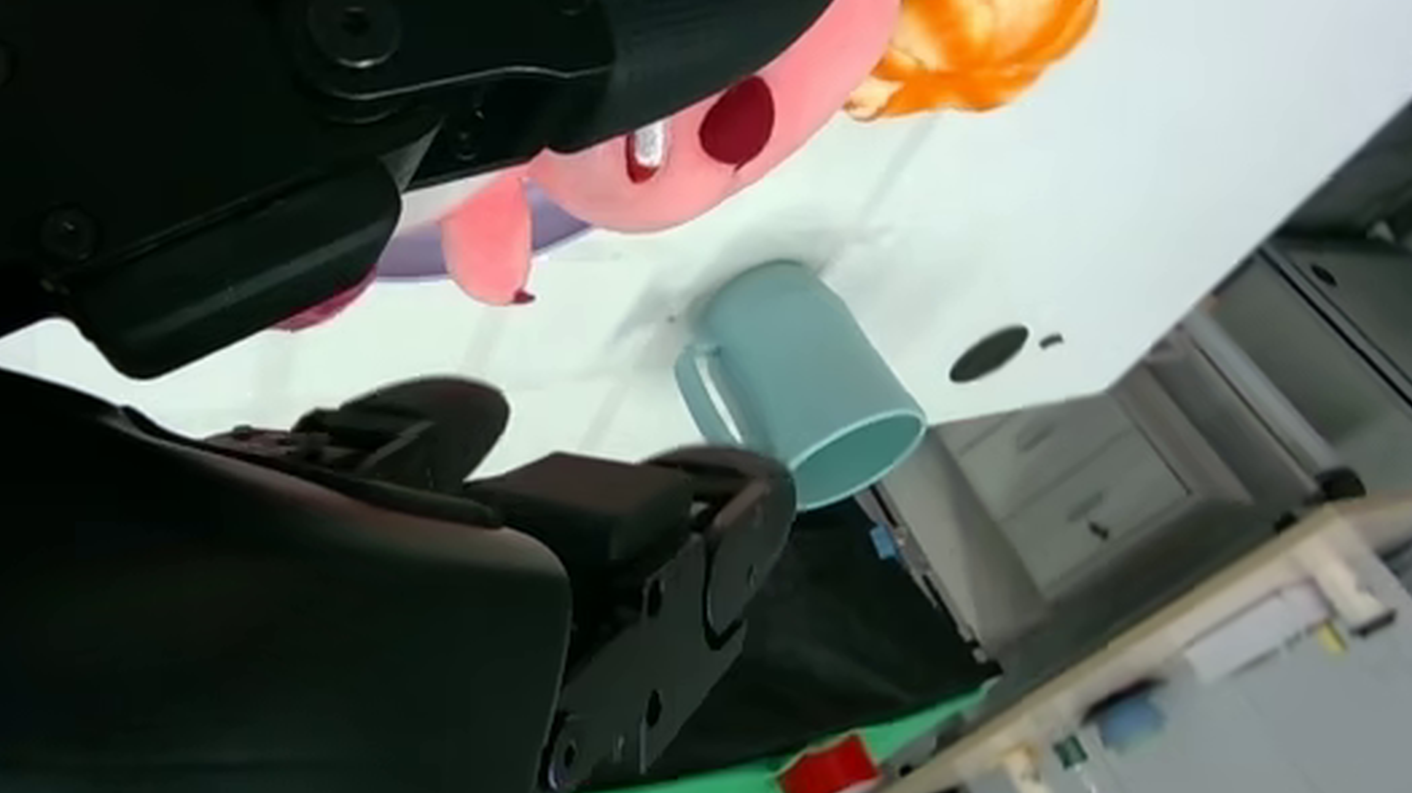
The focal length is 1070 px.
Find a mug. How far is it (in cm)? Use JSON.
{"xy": [810, 393], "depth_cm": 45.4}
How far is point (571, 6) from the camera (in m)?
0.092
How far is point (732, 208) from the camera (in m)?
0.456
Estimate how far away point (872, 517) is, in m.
1.132
